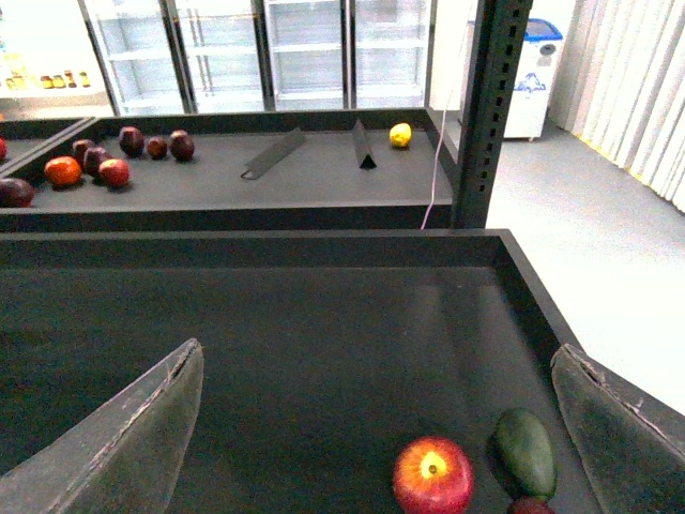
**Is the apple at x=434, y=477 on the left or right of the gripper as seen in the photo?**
right

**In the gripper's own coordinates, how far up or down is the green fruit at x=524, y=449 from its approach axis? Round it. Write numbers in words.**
thirty-three centimetres down

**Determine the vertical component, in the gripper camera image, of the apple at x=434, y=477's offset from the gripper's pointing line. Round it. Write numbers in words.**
thirty-two centimetres down

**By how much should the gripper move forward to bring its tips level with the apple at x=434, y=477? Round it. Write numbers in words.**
eighteen centimetres

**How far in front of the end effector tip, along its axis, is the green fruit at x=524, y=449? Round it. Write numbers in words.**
twenty-two centimetres

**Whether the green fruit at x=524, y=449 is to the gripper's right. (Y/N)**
Y

